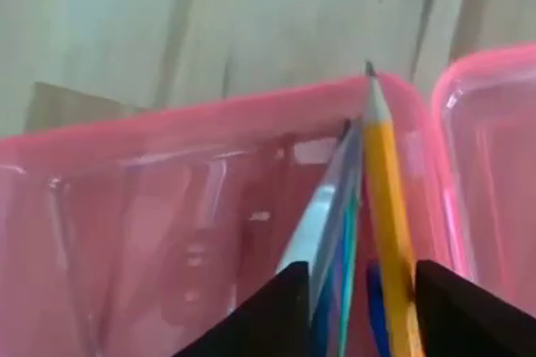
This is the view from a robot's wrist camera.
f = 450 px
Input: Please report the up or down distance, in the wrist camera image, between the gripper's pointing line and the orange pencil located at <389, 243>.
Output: up 0.4 inches
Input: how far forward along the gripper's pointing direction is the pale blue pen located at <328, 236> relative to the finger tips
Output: 0.3 inches
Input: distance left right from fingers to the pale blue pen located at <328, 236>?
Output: left 0.4 inches
